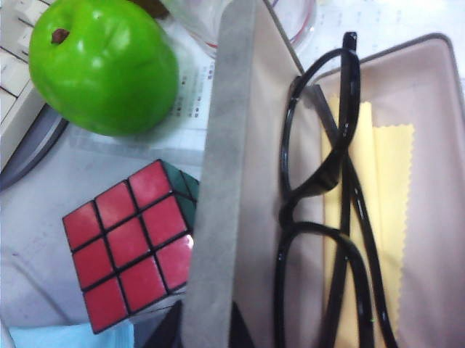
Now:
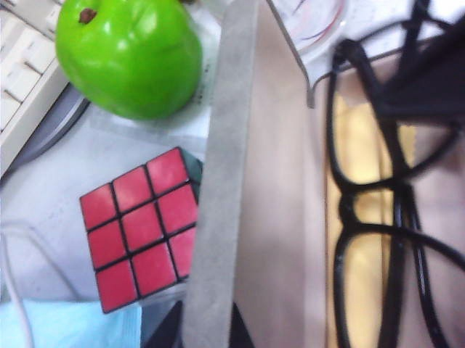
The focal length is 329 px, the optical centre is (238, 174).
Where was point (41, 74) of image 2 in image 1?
[17, 97]
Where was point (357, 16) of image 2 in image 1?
[326, 21]
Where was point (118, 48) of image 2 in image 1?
[93, 66]
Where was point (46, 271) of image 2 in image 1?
[32, 297]
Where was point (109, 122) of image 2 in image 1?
[88, 140]
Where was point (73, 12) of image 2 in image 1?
[46, 33]
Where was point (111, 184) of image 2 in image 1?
[94, 202]
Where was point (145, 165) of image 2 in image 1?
[127, 180]
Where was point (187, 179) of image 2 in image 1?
[170, 190]
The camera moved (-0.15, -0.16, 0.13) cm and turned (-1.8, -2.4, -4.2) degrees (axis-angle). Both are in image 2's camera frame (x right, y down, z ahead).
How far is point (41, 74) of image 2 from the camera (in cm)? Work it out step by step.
Same point in image 1: (17, 97)
Lens distortion: small
Corrected for the turn = (17, 97) rotated by (1.8, 2.4, 4.2) degrees = (41, 73)
Shift in y = 73 - 74 = -1 px, too small to triangulate
Estimated depth ~ 22.5 cm
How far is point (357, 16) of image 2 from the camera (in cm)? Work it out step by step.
Same point in image 1: (326, 21)
Lens distortion: small
Corrected for the turn = (326, 21) rotated by (1.8, 2.4, 4.2) degrees = (354, 14)
Shift in x = 354 - 357 = -3 px, too small to triangulate
Estimated depth ~ 18.6 cm
